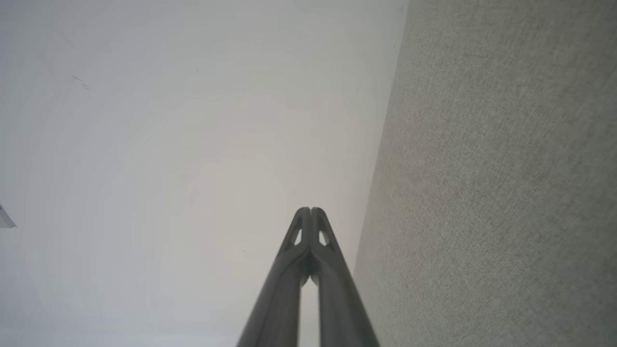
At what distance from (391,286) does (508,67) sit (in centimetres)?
28.5

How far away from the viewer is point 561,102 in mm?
112

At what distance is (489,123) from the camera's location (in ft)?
0.515

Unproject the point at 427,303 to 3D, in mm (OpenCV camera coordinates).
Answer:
(118, 129, 232)

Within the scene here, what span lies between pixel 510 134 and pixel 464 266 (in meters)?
0.103

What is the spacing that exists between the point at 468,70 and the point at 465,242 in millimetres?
131

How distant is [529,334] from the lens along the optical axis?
0.129 metres

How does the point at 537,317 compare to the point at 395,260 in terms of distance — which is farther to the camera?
the point at 395,260

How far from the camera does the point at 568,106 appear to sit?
0.359 feet

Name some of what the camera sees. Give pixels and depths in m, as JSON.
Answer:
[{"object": "table", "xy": [506, 169], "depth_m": 0.144}]

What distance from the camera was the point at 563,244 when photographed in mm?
112

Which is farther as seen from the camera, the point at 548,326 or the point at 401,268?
the point at 401,268

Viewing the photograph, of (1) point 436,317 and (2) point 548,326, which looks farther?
(1) point 436,317

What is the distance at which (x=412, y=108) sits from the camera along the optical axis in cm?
27.3

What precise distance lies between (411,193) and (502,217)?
12.1 cm

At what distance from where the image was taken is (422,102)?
0.251 meters

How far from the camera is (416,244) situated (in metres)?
0.255

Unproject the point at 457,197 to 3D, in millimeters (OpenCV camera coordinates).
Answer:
(120, 20, 190)
